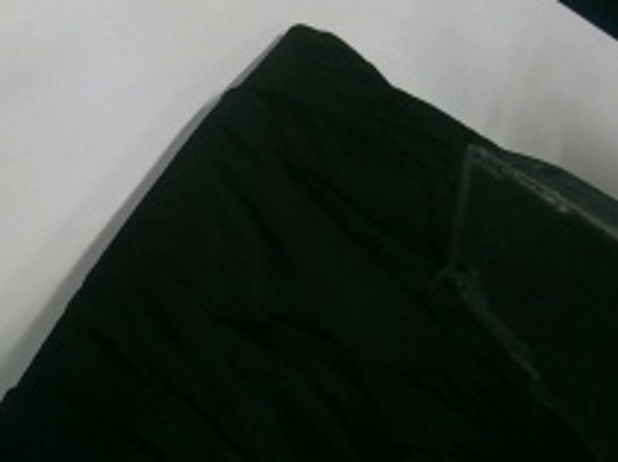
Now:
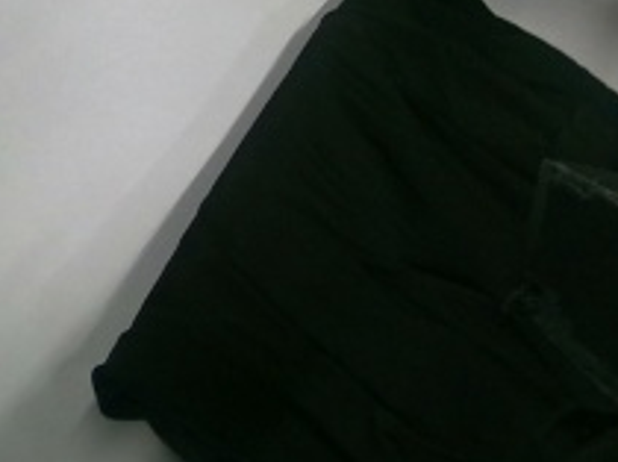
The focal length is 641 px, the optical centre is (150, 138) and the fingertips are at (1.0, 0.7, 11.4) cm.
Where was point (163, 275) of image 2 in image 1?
[49, 338]
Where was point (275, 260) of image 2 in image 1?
[152, 320]
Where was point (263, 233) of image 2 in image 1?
[144, 296]
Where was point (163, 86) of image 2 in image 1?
[68, 163]
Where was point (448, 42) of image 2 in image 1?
[342, 114]
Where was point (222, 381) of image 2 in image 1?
[94, 431]
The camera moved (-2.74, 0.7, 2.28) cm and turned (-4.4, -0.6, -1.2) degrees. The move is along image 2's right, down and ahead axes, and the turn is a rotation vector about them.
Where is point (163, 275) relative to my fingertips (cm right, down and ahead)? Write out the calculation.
Match in image 1: (49, 338)
Lens distortion: small
With the camera's turn undone = (49, 338) rotated by (4.4, 0.6, 1.2) degrees = (54, 283)
Disparity in x = 54 - 163 = -109 px
Pixels from centre = 54 - 150 = -96 px
Depth = (focal length * move right - pixels from centre * move ahead) / disparity = (641 * (-2.74) - (-96) * 2.28) / (-109) = (-1756.34 - (-218.88)) / (-109) = -1537.46 / (-109) = 14.1 cm
Right of the camera = (x - centre x) * depth / focal length = (163 - 150) * 14.1 / 641 = 0.3 cm
Down from the camera = (y - centre y) * depth / focal length = (275 - 138) * 14.1 / 641 = 3.0 cm
From the fingertips = (right, down, depth) - fingertips = (0.3, 3.0, 14.1) - (1.0, 0.7, 11.4) = (-0.7, 2.3, 2.7) cm
Between the fingers? no
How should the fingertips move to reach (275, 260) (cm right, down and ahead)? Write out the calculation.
Match in image 1: (152, 320)
Lens distortion: small
With the camera's turn undone = (152, 320) rotated by (4.4, 0.6, 1.2) degrees = (155, 268)
Disparity in x = 155 - 275 = -120 px
Pixels from centre = 155 - 150 = 5 px
Depth = (focal length * move right - pixels from centre * move ahead) / disparity = (641 * (-2.74) - 5 * 2.28) / (-120) = (-1756.34 - 11.4) / (-120) = -1767.74 / (-120) = 14.7 cm
Right of the camera = (x - centre x) * depth / focal length = (275 - 150) * 14.7 / 641 = 2.9 cm
Down from the camera = (y - centre y) * depth / focal length = (260 - 138) * 14.7 / 641 = 2.8 cm
From the fingertips = (right, down, depth) - fingertips = (2.9, 2.8, 14.7) - (1.0, 0.7, 11.4) = (1.9, 2.1, 3.3) cm
Between the fingers? no
